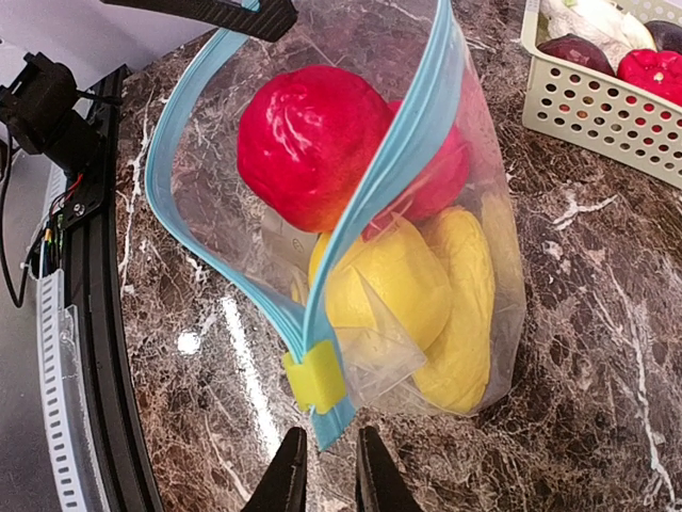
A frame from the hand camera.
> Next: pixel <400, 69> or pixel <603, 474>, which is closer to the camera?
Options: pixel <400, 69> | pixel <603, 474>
pixel <603, 474>
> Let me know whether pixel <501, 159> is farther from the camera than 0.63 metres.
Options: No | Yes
No
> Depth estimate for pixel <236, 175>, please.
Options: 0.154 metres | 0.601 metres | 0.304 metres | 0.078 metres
0.304 metres
